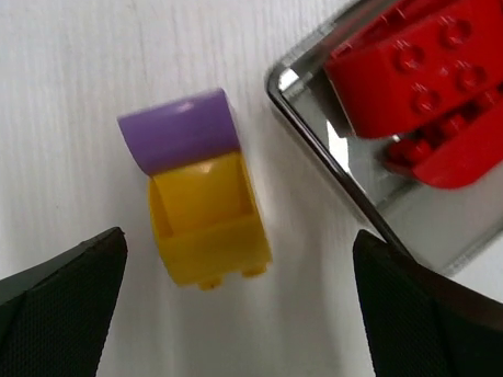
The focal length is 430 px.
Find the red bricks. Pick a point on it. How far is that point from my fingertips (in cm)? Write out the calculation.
Where the fingertips would meet: pixel (237, 239), depth ≈ 14.9 cm
Red bricks: pixel (431, 65), depth ≈ 14.0 cm
Forward = object depth - fingertip depth = 14.0 - 14.9 = -0.9 cm
Right of the fingertips ≈ 6.4 cm
Down from the fingertips ≈ -5.8 cm
Total distance = √(forward² + right² + down²) = √((-0.9)² + 6.4² + (-5.8)²) = 8.7 cm
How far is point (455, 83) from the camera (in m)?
0.142
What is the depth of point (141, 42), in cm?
18.0
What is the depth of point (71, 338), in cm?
10.9
